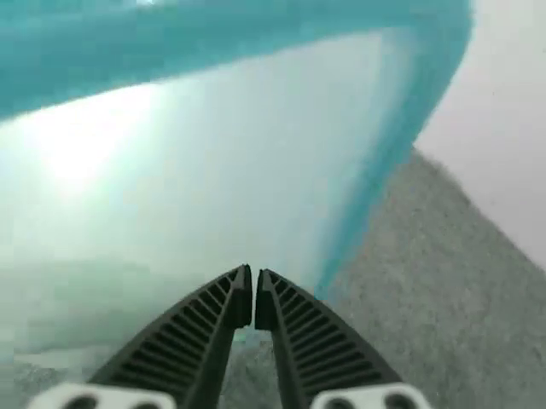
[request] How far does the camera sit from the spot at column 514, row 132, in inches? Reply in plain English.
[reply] Along the camera's viewing axis, the spot at column 514, row 132 is 15 inches out.
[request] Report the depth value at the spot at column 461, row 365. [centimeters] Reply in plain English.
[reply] The spot at column 461, row 365 has a depth from the camera of 34 centimeters.
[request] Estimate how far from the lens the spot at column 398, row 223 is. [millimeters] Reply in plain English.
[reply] In camera coordinates, the spot at column 398, row 223 has a depth of 402 millimeters.
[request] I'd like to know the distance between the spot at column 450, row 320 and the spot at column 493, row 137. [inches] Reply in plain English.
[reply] Going straight from the spot at column 450, row 320 to the spot at column 493, row 137 covers 8 inches.
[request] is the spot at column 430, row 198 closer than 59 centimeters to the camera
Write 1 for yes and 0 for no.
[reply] 1
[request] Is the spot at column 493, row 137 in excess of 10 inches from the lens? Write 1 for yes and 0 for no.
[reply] 1
